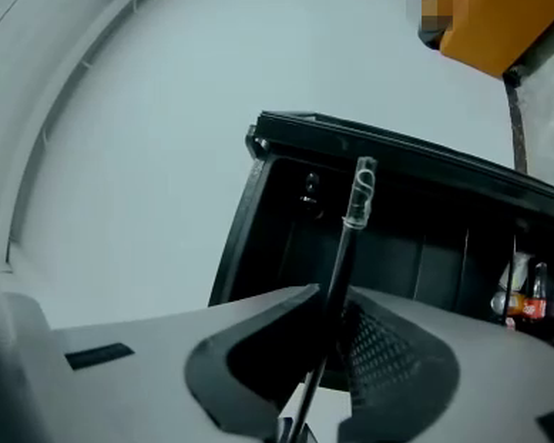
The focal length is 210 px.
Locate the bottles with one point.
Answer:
(539,292)

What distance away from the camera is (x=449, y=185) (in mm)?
258

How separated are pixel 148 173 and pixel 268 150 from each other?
72.7 centimetres

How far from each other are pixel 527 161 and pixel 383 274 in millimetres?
954

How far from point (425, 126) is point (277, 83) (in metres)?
0.649

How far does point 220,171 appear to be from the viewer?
798mm

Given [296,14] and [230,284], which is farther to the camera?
[296,14]

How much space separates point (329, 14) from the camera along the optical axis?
0.778 m

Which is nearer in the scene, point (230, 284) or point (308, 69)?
point (230, 284)

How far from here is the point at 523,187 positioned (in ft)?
0.687

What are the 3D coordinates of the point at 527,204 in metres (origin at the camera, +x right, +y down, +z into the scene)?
(0.414, -0.003, 0.213)

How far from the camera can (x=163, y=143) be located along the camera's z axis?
861mm

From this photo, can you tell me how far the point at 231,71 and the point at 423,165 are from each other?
0.931 metres

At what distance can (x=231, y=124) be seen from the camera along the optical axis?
807 mm

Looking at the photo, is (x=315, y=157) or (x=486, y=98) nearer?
(x=315, y=157)

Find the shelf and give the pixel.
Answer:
[393,249]

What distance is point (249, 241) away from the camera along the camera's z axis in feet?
1.158

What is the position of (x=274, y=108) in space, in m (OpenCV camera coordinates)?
(-0.026, -0.437, 0.780)

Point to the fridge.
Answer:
(446, 220)

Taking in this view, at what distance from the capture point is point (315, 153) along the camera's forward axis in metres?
0.319
